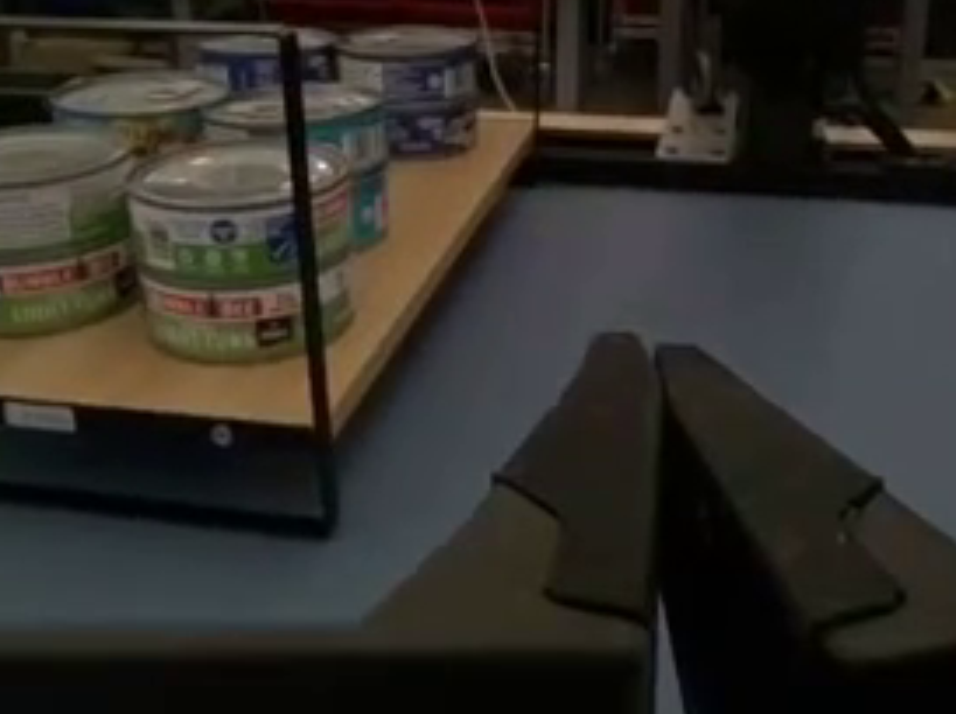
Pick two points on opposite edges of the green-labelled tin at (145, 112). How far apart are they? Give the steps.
True size ≈ 6.8 cm
Edge pixels: (54, 112), (201, 112)
Size in pixels = 201 − 54 = 147 px
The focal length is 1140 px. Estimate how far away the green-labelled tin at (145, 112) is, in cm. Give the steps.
Distance from the camera = focal length × true size ÷ size in pixels = 1140 × 6.8 ÷ 147 = 52.7 cm
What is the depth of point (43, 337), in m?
0.436
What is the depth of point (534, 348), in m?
0.531
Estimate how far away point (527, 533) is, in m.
0.068
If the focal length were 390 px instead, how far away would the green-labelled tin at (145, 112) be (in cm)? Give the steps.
Distance from the camera = focal length × true size ÷ size in pixels = 390 × 6.8 ÷ 147 = 18.0 cm
